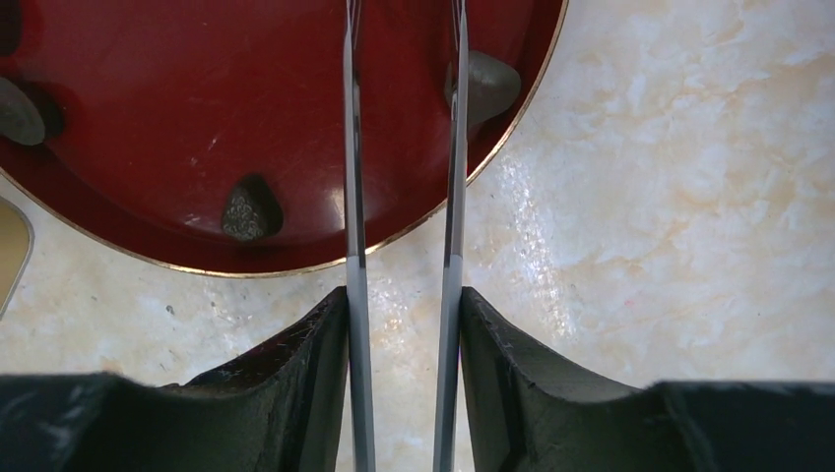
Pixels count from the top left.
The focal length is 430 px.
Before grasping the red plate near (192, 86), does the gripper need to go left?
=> Yes.
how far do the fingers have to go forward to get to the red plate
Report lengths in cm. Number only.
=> 11.6
